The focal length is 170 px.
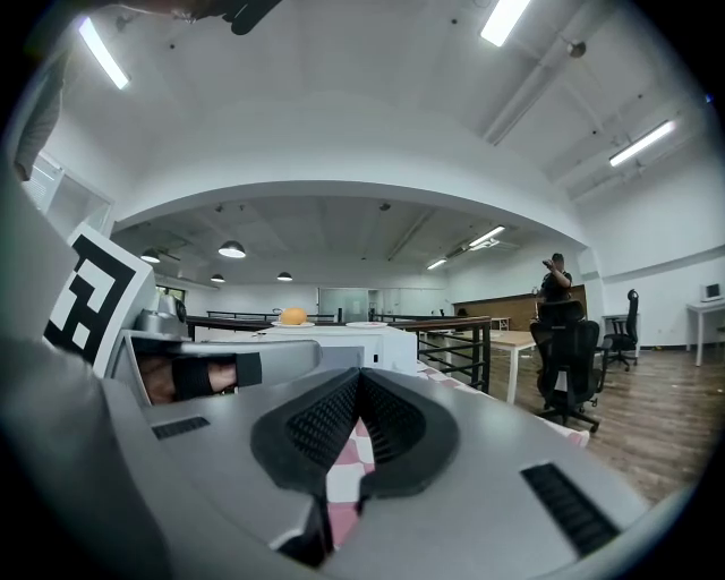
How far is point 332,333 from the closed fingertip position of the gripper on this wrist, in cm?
37.8

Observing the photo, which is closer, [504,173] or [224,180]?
[224,180]

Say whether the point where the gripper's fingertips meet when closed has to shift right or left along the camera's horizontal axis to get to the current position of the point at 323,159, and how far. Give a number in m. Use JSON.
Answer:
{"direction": "left", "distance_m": 0.361}

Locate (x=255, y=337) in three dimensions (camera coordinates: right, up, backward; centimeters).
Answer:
(-27.4, -12.4, -38.2)

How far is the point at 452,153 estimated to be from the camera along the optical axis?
153.2 centimetres

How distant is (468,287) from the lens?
5271 millimetres

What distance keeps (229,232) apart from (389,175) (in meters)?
4.225

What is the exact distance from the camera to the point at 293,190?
4.545ft

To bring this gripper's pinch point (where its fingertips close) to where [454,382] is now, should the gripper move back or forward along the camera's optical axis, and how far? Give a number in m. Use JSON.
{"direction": "forward", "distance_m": 0.542}

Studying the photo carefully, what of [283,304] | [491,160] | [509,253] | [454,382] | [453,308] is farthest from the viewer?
[453,308]

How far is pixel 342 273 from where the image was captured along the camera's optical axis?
540.7 cm

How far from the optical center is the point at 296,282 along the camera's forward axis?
5252 millimetres

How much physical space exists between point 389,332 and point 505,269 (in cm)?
535.8

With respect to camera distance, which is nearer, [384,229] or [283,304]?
[384,229]

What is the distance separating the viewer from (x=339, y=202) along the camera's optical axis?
317.2 centimetres

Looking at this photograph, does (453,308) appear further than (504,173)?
Yes

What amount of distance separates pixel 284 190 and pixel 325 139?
65.5 centimetres

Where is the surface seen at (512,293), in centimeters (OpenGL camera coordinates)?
(409.2, -16.4, -382.7)

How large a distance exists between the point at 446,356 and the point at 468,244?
3.466 m

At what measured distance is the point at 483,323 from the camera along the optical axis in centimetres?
130.1

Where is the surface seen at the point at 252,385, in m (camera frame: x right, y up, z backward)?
(-0.064, -0.056, -0.079)

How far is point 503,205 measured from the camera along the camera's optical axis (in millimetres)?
1550

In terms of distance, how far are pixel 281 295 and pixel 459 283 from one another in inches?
237.24

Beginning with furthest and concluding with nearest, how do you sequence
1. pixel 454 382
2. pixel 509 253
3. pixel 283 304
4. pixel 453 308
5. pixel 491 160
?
pixel 453 308
pixel 283 304
pixel 509 253
pixel 491 160
pixel 454 382

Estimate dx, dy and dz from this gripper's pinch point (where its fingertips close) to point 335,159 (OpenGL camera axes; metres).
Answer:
(-0.248, 1.233, -1.230)

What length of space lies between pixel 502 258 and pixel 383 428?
18.950ft

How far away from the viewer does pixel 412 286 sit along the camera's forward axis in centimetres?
571.9
